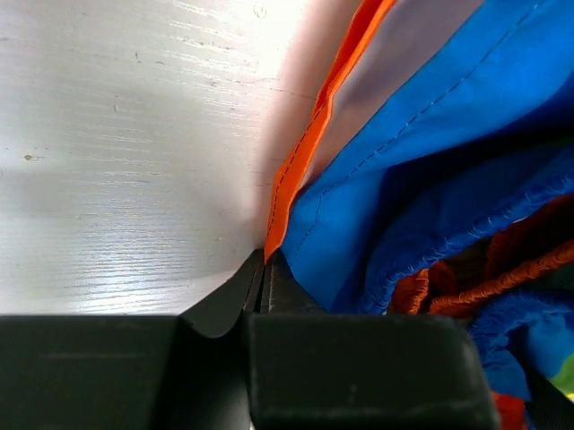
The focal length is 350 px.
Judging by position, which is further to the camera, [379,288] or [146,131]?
[379,288]

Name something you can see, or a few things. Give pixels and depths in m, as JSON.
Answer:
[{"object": "shorts", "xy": [430, 134], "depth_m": 0.109}]

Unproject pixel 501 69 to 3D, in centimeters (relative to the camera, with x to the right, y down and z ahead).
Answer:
(6.1, -4.1, 9.5)

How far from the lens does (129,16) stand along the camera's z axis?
0.070 meters

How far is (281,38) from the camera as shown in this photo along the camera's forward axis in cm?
8.3

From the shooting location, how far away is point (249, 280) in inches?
4.18

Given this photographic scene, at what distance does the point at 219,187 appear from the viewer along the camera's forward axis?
11.2cm

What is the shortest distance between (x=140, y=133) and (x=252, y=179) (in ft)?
0.122

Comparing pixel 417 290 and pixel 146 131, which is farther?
pixel 417 290

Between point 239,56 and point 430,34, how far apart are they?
5.6 centimetres

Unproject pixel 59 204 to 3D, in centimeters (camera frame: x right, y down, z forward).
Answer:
(-6.2, -0.4, 9.8)

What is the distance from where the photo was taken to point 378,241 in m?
0.141

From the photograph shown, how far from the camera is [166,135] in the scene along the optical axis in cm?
9.3

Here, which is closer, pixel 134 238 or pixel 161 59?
pixel 161 59

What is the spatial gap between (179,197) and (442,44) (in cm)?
9.0

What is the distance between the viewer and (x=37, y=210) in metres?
0.098

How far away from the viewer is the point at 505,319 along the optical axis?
0.432 ft

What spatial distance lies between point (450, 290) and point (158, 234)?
120 mm
